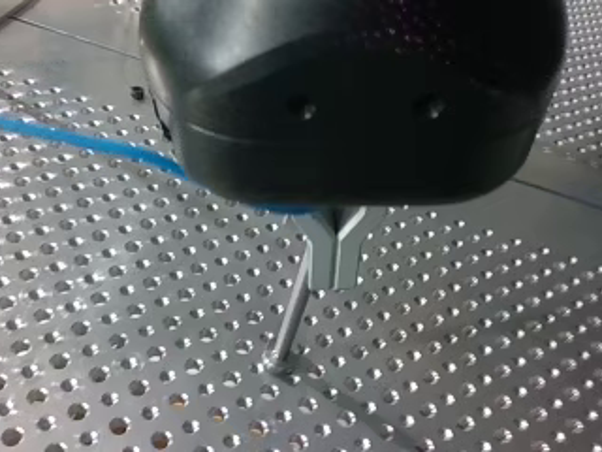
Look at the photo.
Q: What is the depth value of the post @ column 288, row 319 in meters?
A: 0.263
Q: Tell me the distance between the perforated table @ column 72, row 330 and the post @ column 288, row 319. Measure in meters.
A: 0.111
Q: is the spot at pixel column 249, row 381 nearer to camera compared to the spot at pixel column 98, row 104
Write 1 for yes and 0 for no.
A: 1
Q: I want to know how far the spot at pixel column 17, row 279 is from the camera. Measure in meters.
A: 0.295
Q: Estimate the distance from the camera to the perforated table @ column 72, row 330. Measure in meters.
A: 0.283
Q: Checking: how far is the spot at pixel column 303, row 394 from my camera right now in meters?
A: 0.283
